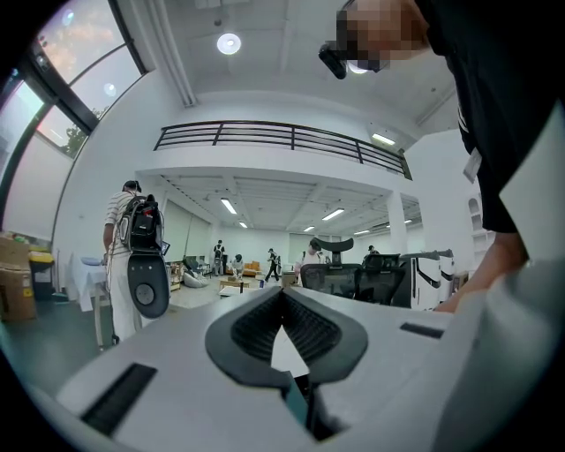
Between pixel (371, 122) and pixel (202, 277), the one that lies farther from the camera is pixel (202, 277).
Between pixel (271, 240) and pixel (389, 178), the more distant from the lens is pixel (271, 240).
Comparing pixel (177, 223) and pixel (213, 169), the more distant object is pixel (177, 223).
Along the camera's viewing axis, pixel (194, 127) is 2.25 metres out.
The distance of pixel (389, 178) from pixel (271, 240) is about 5.26 metres.
